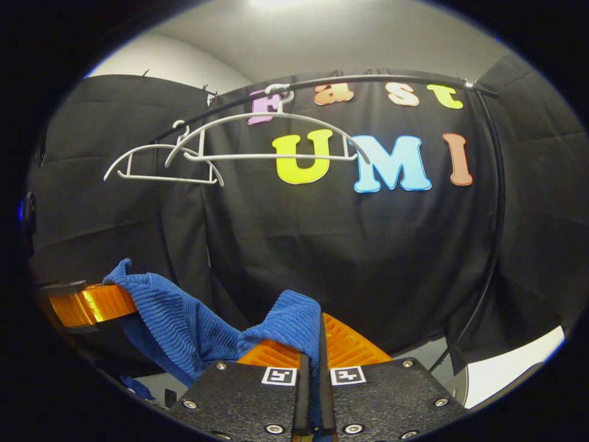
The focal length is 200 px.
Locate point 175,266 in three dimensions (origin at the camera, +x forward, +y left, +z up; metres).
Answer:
(0.833, 0.607, -0.248)

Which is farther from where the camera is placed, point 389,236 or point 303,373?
point 389,236

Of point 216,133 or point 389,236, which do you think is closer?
point 389,236

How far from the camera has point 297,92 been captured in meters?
0.919

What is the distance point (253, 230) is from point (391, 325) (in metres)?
0.866

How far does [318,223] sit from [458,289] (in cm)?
81.3

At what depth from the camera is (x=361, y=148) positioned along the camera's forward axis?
368 millimetres

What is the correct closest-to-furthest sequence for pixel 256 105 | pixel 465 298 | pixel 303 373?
pixel 303 373
pixel 465 298
pixel 256 105

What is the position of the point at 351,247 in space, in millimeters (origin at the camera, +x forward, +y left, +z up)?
(784, -238, -123)

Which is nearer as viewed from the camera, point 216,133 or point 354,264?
point 354,264

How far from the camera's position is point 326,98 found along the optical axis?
85.7 centimetres

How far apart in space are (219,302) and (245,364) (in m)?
1.067

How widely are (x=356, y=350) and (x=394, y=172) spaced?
0.826m

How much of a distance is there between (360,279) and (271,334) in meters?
0.763

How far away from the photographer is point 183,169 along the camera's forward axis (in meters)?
0.951

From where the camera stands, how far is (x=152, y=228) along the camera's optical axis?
0.802 meters

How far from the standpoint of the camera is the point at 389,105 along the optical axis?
0.740 meters

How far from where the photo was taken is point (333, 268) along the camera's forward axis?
80.3 cm

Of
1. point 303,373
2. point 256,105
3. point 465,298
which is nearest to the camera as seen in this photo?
point 303,373

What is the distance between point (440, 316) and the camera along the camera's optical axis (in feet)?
2.319

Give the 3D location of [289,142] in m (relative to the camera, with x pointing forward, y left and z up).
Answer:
(0.929, 0.034, 0.455)

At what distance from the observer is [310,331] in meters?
0.103

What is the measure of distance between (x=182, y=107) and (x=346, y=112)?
103.1 centimetres
